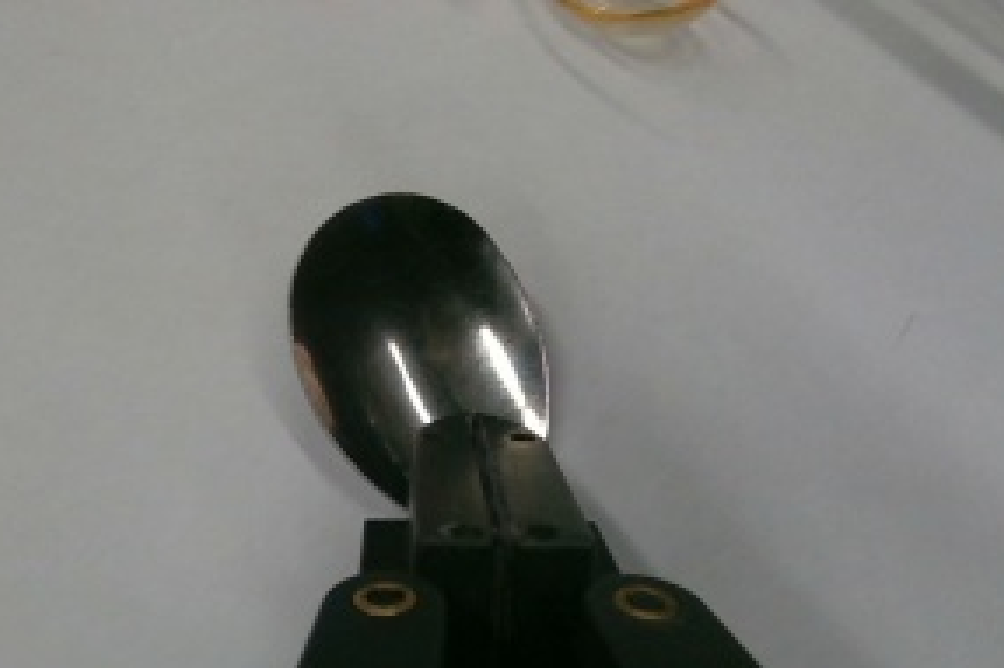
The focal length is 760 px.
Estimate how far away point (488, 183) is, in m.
0.137
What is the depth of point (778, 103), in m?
0.142
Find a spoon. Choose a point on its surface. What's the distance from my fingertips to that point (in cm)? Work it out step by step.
Where the fingertips would meet: pixel (454, 464), depth ≈ 11.2 cm
Spoon: pixel (418, 347), depth ≈ 9.6 cm
Ahead = object depth − fingertip depth = 9.6 − 11.2 = -1.6 cm
Right of the fingertips ≈ -0.6 cm
Down from the fingertips ≈ -1.6 cm
Distance = √(ahead² + right² + down²) = √((-1.6)² + (-0.6)² + (-1.6)²) = 2.3 cm
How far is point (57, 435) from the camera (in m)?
0.120
